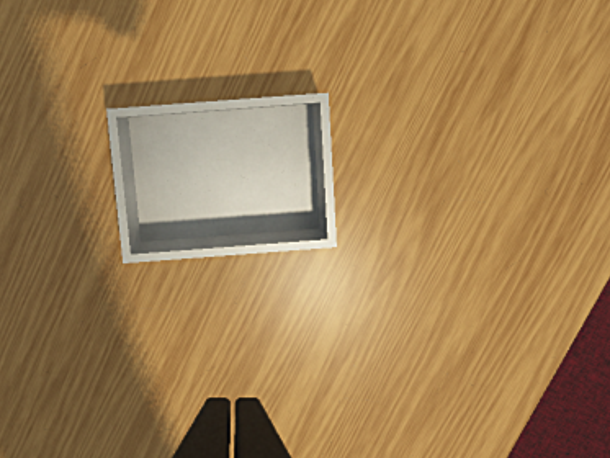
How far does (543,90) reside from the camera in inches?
14.85

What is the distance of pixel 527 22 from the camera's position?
0.36m

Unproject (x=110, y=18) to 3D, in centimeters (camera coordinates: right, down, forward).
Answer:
(-13.3, -14.4, 32.9)

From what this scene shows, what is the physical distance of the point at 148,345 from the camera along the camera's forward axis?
38.1 centimetres

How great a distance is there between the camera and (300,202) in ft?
1.21

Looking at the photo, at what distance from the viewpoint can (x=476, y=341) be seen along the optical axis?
1.350ft

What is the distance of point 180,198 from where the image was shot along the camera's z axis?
0.36 metres

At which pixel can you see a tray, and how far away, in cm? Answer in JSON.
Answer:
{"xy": [223, 177], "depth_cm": 35.8}

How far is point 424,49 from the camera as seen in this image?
360 mm

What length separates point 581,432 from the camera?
1455 millimetres
